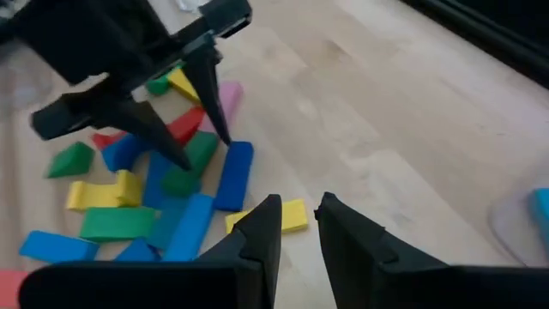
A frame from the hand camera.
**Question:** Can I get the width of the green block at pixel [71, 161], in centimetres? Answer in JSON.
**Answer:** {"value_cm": 3.2}

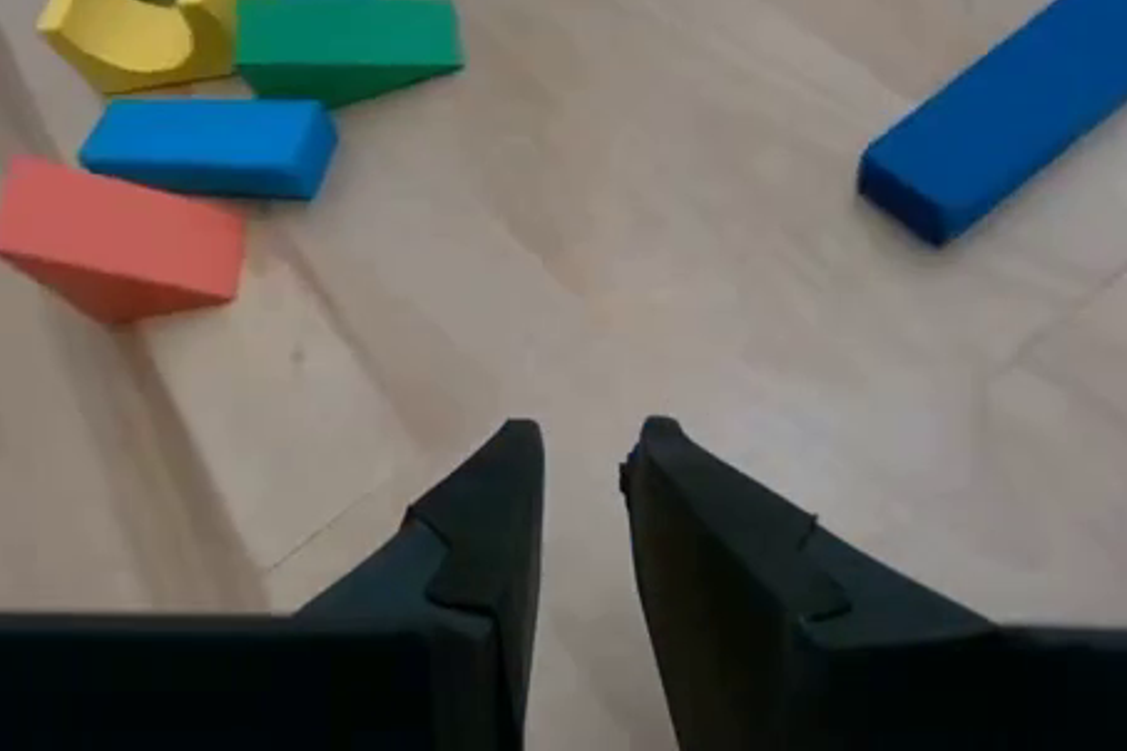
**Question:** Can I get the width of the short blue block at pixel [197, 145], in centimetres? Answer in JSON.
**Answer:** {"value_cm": 2.7}

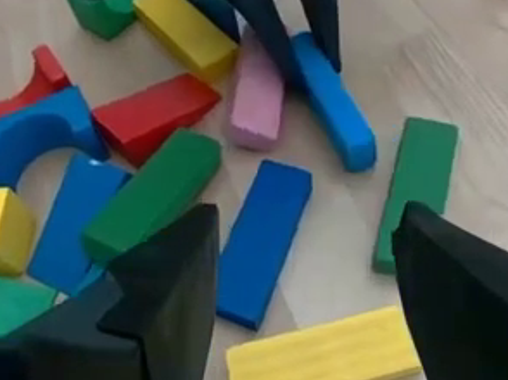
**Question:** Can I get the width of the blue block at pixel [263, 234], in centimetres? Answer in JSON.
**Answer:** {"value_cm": 2.7}

